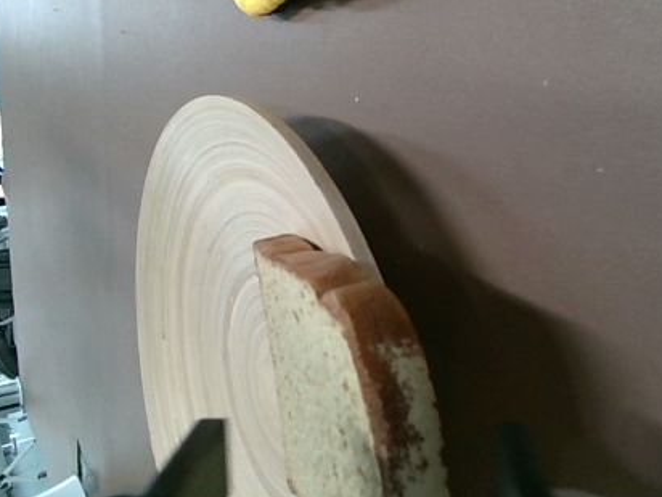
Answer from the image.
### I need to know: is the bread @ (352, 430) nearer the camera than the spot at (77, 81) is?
Yes.

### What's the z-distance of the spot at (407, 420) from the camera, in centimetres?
About 15.5 centimetres from the camera.

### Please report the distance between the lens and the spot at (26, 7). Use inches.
Roughly 35.1 inches from the viewpoint.

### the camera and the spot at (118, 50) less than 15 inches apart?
No.

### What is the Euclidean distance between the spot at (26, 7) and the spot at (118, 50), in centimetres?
I'd say 44.5 centimetres.

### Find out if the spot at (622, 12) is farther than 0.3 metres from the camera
No.

